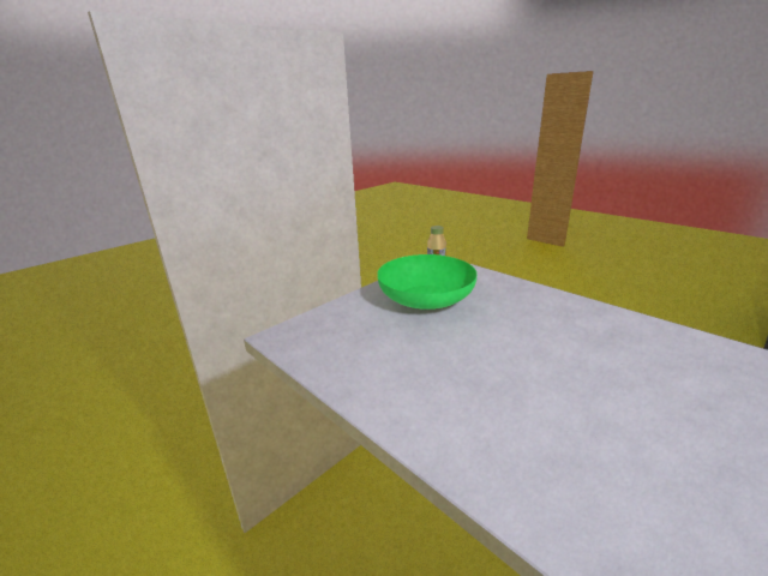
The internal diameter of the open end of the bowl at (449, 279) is 20.7cm.
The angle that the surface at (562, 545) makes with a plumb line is 90°.
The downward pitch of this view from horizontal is 26°.
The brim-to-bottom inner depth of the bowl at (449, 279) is 5.8cm.
